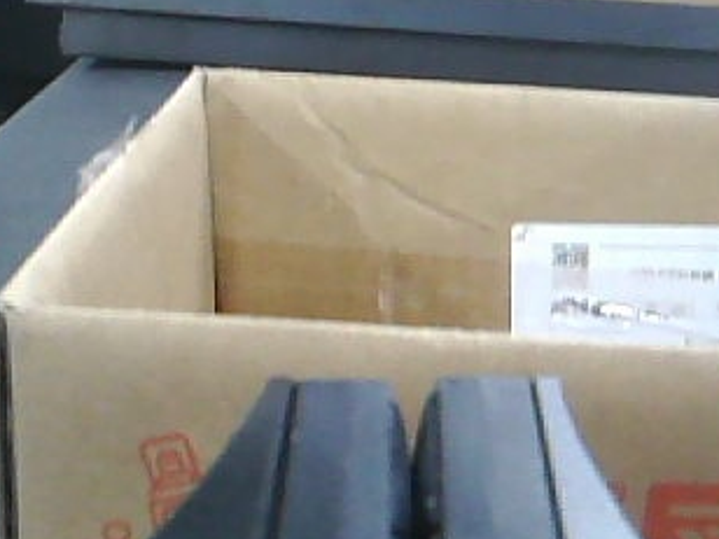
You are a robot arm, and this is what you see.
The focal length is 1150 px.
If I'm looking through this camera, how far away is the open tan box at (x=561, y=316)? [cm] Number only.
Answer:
31.9
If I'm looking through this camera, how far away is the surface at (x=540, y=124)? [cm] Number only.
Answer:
31.0
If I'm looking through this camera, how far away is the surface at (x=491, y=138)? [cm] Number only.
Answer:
31.2
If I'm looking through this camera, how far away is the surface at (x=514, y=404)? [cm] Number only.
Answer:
9.8
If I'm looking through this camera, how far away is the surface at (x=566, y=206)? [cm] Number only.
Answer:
31.5
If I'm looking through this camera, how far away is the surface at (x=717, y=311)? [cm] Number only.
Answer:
31.7
